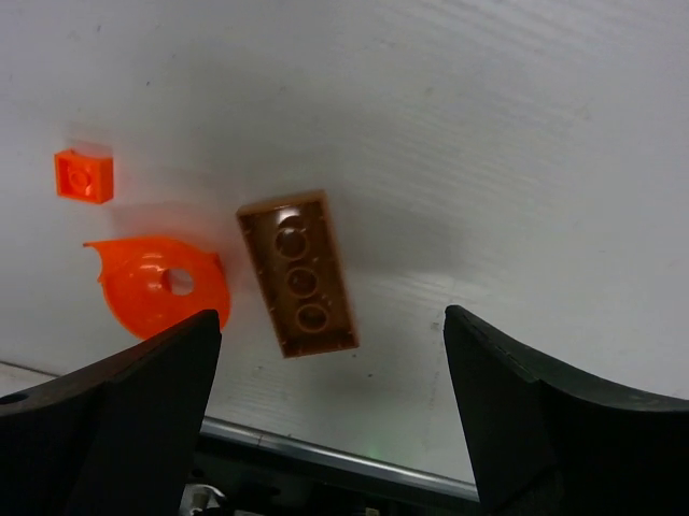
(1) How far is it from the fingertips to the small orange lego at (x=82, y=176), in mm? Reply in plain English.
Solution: Around 103mm to the small orange lego at (x=82, y=176).
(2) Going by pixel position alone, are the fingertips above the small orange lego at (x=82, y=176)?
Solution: No.
